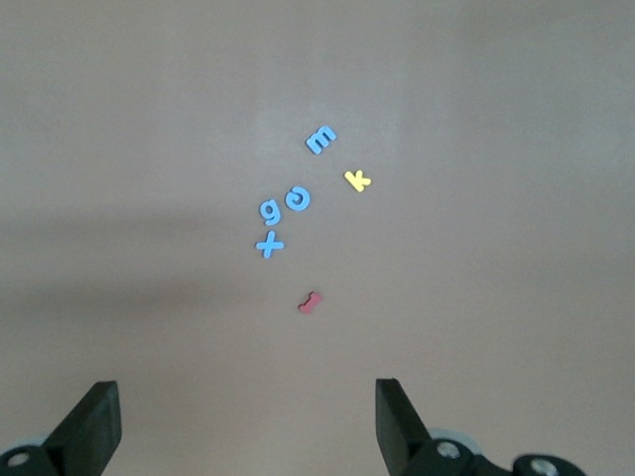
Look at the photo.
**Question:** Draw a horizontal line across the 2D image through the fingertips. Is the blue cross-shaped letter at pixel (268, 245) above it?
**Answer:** yes

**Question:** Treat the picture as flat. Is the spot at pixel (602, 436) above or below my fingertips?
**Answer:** below

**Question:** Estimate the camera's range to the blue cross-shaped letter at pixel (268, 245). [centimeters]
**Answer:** 60 centimetres

